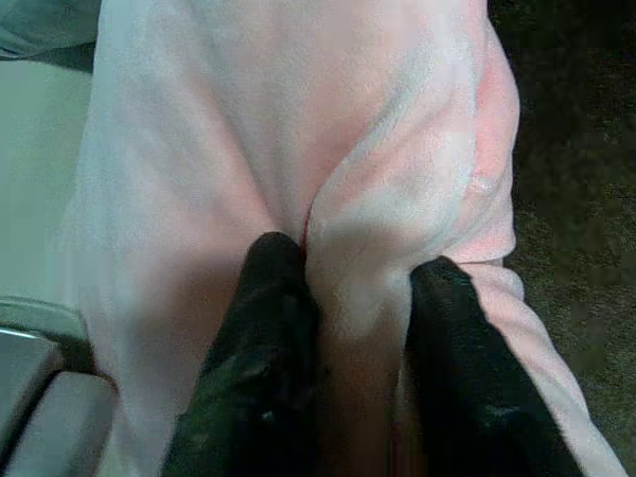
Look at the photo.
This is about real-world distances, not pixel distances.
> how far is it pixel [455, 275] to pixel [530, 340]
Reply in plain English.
Around 2.0 centimetres, point to point.
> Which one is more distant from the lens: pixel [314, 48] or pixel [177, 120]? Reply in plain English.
Looks like pixel [177, 120].
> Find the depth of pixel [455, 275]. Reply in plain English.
About 7.5 centimetres from the camera.
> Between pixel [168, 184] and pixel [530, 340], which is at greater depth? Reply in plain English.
Farther: pixel [168, 184]
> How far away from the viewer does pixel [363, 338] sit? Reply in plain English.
7.1 centimetres, roughly.
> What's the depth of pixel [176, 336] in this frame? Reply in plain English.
I'd say 10.7 centimetres.
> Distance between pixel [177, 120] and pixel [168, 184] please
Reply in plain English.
Looks like 1.6 centimetres.
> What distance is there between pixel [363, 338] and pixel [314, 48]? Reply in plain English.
Somewhere around 4.9 centimetres.
